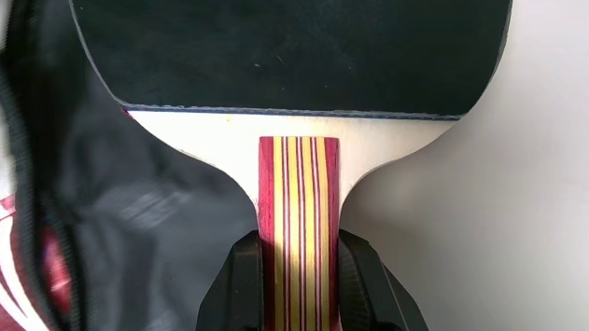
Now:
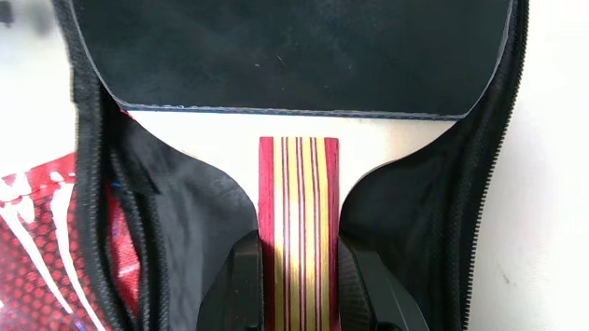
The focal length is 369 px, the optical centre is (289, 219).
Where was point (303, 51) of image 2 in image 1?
moved
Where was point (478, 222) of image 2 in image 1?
hidden
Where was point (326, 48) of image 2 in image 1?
moved
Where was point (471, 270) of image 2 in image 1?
hidden
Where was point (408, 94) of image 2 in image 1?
moved
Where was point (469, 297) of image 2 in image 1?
hidden
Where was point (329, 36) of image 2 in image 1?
moved
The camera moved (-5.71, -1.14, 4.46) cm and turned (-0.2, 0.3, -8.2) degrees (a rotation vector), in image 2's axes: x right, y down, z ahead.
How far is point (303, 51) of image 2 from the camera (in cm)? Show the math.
Same point in image 1: it moved, so can't triangulate
Estimated depth ≈ 12.9 cm
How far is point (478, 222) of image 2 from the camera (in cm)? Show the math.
Same point in image 1: hidden, so can't triangulate
Estimated depth ≈ 13.9 cm
